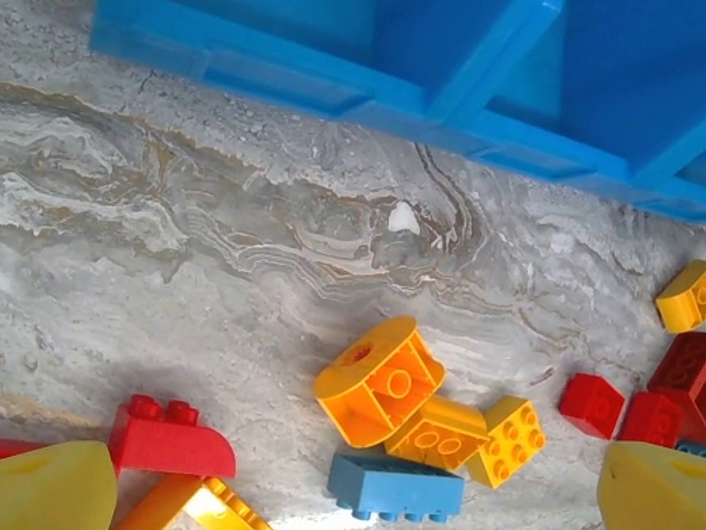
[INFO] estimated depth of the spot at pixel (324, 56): 23 centimeters.
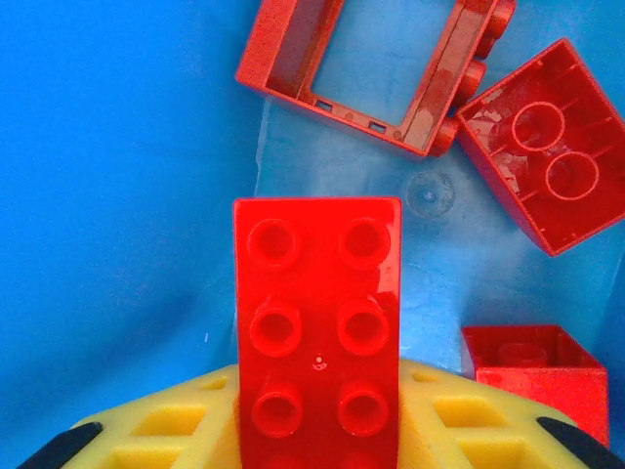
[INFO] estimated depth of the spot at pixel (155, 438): 6 centimeters.
